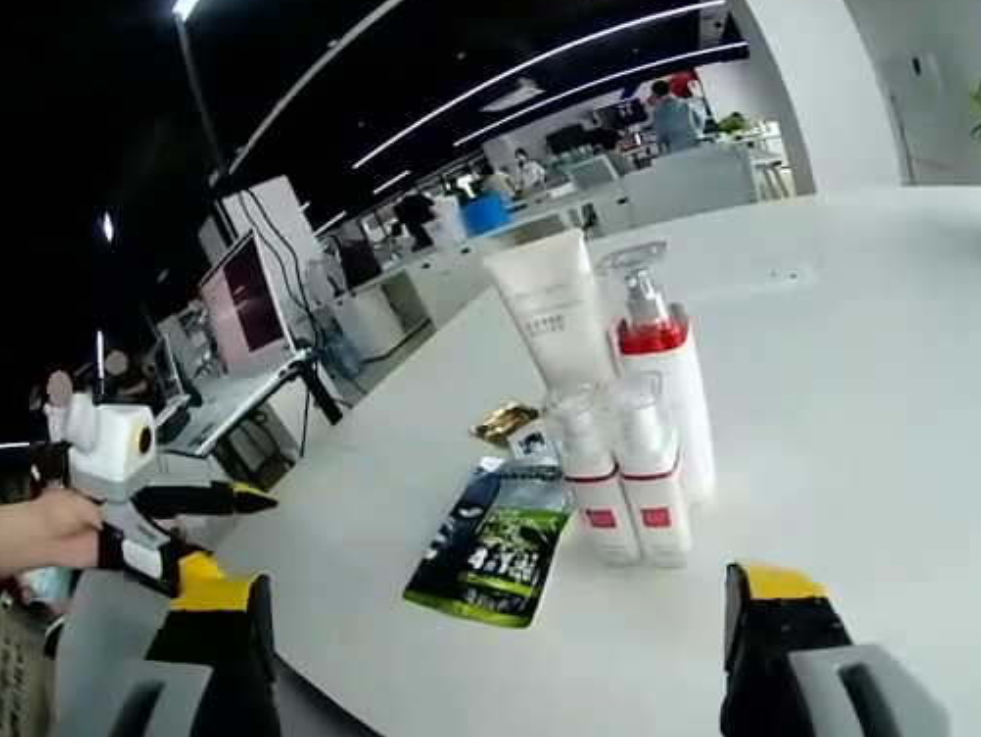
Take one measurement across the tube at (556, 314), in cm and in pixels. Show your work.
Real size ~ 4.9 cm
Edge pixels: (518, 326), (601, 302)
Size in the image = sqrt((601 - 518)**2 + (326 - 302)**2) = 86 px
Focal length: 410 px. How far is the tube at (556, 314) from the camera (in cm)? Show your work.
Distance = focal length * real size / size in the image = 410 * 4.9 / 86 = 23.4 cm
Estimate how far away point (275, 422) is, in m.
1.914
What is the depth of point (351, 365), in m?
3.599
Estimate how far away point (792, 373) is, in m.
0.296
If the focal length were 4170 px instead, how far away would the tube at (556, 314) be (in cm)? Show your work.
Distance = focal length * real size / size in the image = 4170 * 4.9 / 86 = 237.6 cm
